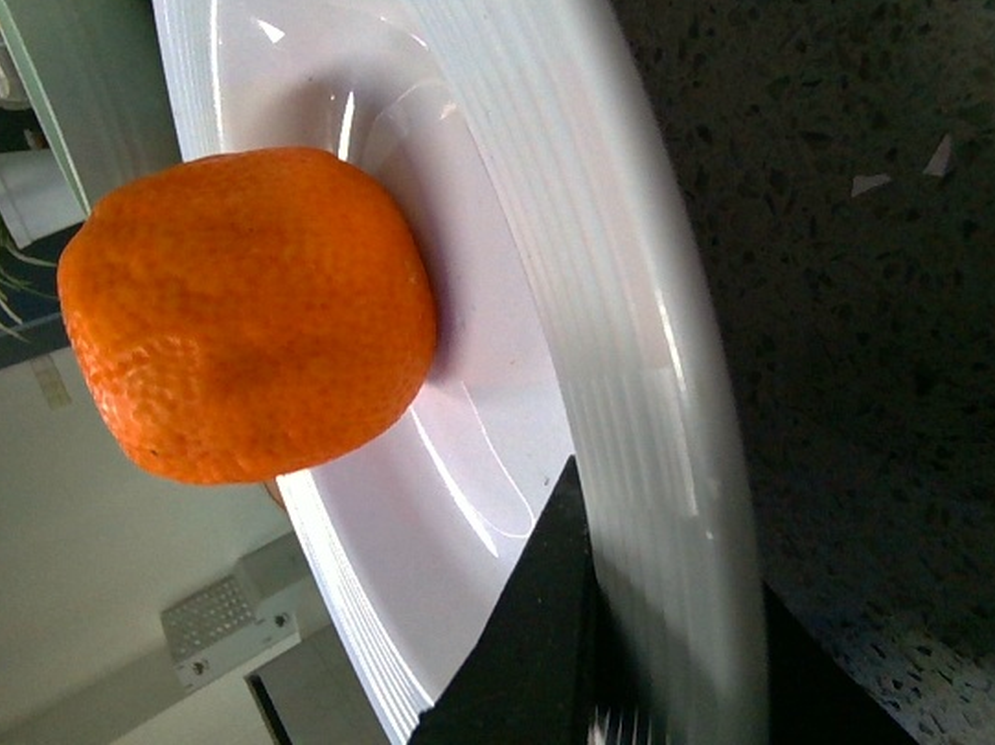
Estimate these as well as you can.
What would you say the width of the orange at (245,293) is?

63 millimeters

